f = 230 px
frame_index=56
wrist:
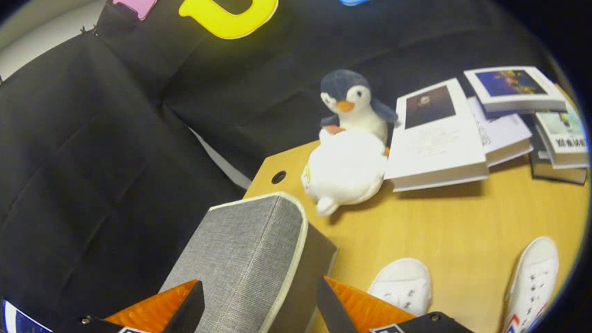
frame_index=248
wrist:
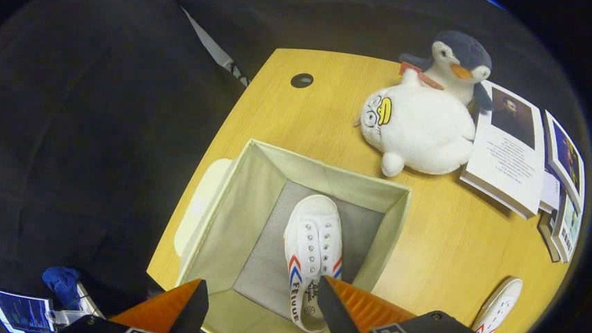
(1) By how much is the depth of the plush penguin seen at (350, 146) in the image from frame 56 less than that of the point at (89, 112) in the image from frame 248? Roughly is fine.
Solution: 8cm
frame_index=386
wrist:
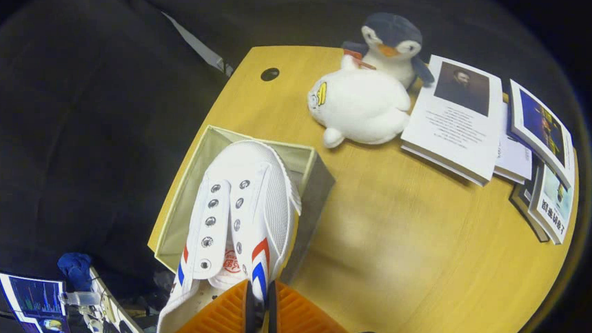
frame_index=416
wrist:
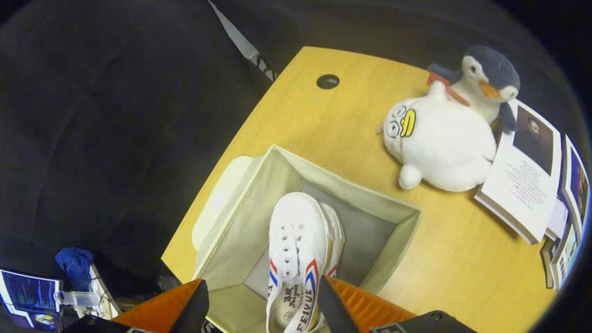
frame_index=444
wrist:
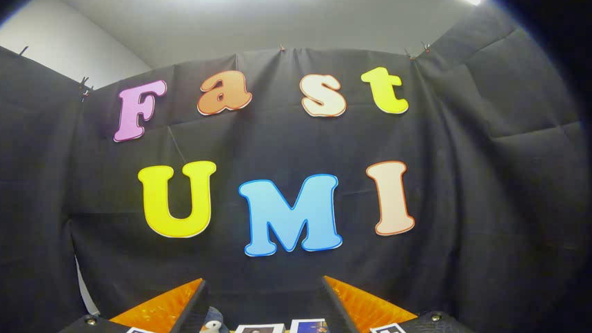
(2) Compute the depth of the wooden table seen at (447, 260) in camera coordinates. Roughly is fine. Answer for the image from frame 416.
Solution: ~28cm
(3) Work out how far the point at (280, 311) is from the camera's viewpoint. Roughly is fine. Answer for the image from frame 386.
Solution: ~9cm
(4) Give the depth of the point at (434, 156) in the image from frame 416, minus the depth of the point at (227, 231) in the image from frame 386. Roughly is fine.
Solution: 14cm
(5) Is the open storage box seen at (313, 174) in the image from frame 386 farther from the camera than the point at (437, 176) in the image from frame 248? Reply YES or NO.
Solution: NO
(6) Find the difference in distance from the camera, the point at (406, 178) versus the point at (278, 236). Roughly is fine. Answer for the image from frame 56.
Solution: ~8cm
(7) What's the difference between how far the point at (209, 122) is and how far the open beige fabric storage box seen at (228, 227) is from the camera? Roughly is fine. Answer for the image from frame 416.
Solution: ~61cm
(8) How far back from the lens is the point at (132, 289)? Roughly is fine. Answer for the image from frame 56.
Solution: ~63cm
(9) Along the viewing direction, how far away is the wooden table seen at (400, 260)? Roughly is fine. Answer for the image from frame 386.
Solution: ~33cm
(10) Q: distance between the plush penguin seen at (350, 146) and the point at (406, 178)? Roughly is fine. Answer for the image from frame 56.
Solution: ~12cm
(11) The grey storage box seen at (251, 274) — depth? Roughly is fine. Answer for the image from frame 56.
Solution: ~21cm
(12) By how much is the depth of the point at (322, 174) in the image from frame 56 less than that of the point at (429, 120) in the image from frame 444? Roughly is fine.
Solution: 38cm
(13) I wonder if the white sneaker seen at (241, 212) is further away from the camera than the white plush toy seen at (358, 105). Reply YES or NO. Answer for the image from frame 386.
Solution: NO
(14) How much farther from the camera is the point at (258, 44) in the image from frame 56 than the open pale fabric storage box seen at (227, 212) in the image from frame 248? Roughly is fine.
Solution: 33cm
